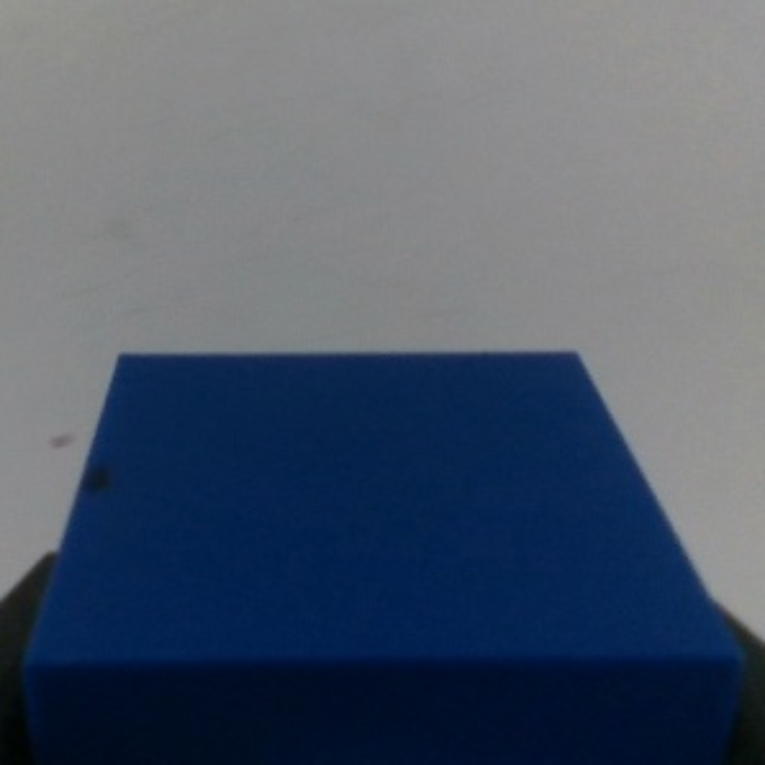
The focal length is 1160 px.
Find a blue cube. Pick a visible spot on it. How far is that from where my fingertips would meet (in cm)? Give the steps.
Where the fingertips would meet: at (356, 644), depth ~ 11.9 cm
Blue cube: at (368, 548), depth ~ 10.5 cm
Ahead = object depth - fingertip depth = 10.5 - 11.9 = -1.4 cm
Right of the fingertips ~ 0.0 cm
Down from the fingertips ~ -1.2 cm
Total distance = sqrt(ahead**2 + right**2 + down**2) = sqrt((-1.4)**2 + 0.0**2 + (-1.2)**2) = 1.8 cm
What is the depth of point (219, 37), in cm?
28.6
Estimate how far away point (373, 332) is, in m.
0.290
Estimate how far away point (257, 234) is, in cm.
29.0
